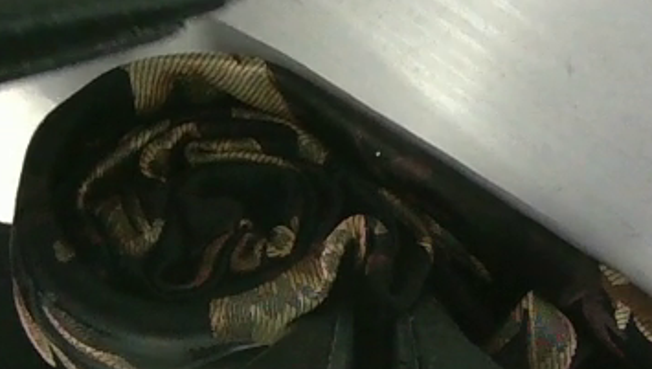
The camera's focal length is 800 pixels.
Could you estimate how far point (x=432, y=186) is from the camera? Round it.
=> About 13 cm
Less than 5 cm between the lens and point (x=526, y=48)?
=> No
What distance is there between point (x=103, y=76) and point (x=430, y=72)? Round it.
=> About 5 cm
